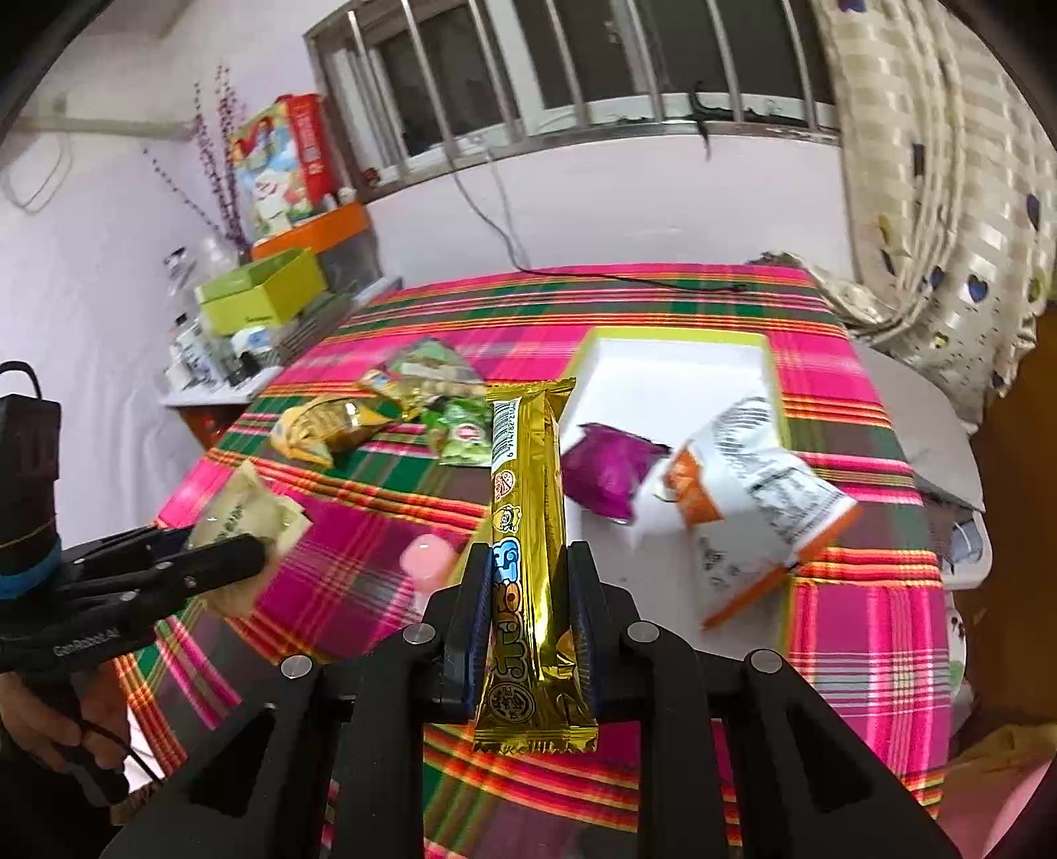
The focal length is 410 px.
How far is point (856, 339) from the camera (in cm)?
53.0
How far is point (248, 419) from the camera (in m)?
0.48
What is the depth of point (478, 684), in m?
0.07
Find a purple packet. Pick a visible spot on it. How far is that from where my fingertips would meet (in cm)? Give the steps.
Where the fingertips would meet: pixel (530, 561), depth ~ 12.9 cm
Purple packet: pixel (608, 470), depth ~ 22.1 cm
Ahead = object depth - fingertip depth = 22.1 - 12.9 = 9.2 cm
Right of the fingertips ~ 4.4 cm
Down from the fingertips ~ -2.5 cm
Straight-line distance = sqrt(ahead**2 + right**2 + down**2) = sqrt(9.2**2 + 4.4**2 + (-2.5)**2) = 10.5 cm
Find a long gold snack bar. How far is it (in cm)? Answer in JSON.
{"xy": [529, 529], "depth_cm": 11.3}
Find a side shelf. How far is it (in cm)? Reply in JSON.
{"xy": [234, 391], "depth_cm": 61.4}
